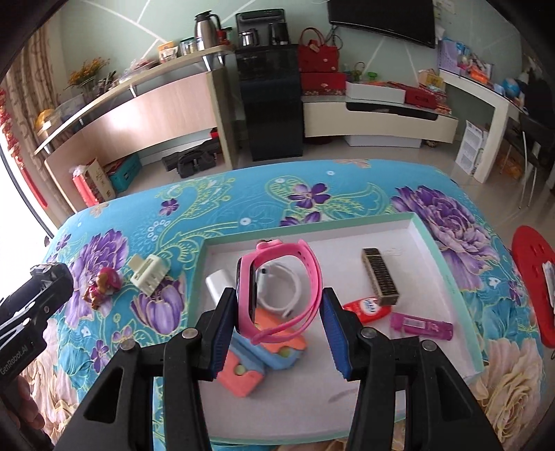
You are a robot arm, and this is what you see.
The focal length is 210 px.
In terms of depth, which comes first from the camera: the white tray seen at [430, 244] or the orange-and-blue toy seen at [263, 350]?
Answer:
orange-and-blue toy
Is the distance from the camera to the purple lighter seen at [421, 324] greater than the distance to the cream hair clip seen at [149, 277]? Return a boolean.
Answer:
false
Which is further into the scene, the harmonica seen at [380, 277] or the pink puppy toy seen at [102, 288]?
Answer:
pink puppy toy
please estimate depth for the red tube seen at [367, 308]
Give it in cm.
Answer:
18.5
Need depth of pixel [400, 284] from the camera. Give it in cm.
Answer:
21.6
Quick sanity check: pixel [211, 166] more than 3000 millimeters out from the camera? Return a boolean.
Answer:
false
